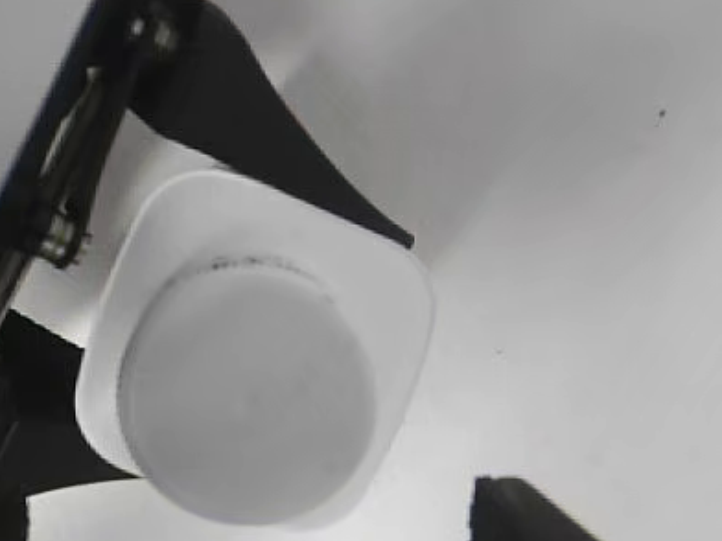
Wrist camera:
What's the cap at (245,392)'s width in millimetres? Roughly is fine.

About 61 mm across.

